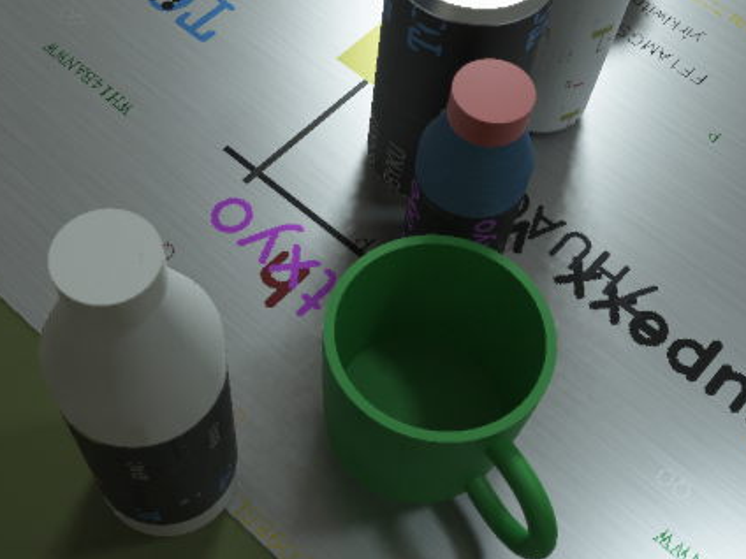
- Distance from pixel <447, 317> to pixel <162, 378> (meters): 0.163
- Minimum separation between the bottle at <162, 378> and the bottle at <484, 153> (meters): 0.106
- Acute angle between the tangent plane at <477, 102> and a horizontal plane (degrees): 0
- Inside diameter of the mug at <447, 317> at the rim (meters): 0.076
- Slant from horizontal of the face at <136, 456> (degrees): 90
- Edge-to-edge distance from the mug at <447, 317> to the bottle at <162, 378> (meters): 0.035
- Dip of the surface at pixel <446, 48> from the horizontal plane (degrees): 90
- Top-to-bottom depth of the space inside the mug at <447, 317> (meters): 0.070
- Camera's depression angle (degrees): 59
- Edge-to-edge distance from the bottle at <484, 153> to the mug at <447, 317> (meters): 0.015
